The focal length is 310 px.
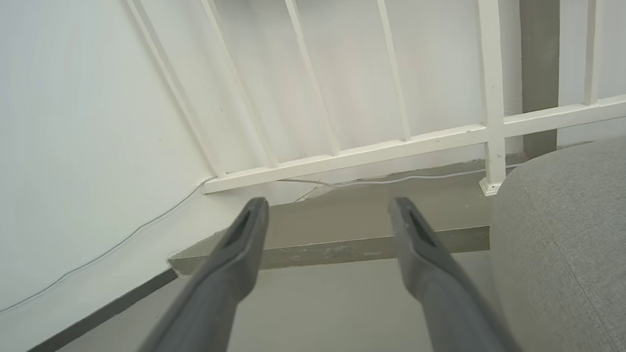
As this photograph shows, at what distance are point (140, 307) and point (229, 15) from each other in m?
0.914

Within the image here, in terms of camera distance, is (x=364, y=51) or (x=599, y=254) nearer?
(x=599, y=254)

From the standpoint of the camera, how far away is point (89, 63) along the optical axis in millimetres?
759

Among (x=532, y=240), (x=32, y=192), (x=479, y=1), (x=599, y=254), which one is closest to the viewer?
(x=599, y=254)

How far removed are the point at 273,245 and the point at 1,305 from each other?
2.429ft

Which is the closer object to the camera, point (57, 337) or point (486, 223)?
point (486, 223)

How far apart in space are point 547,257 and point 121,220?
0.986 m

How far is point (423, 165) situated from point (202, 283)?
0.997 meters

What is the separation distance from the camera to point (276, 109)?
1041 mm

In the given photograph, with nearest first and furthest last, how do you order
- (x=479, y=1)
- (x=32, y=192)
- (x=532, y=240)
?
(x=532, y=240), (x=479, y=1), (x=32, y=192)

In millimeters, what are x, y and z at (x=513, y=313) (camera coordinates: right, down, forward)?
(250, 171, 368)

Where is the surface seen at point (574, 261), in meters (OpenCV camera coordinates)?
(0.243, 0.079, 0.271)

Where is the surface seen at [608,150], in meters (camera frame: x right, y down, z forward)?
(0.361, -0.031, 0.354)

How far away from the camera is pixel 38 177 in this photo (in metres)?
0.763

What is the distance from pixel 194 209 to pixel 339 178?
49.0 centimetres

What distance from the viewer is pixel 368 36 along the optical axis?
89.2 centimetres

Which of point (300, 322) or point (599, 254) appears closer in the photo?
point (599, 254)

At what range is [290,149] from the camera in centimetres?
110.6

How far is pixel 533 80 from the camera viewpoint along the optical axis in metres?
0.810

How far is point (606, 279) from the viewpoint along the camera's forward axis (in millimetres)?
238

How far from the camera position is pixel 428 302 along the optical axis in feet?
0.249

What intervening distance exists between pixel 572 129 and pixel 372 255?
65.8cm

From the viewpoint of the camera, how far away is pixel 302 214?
97.5 centimetres
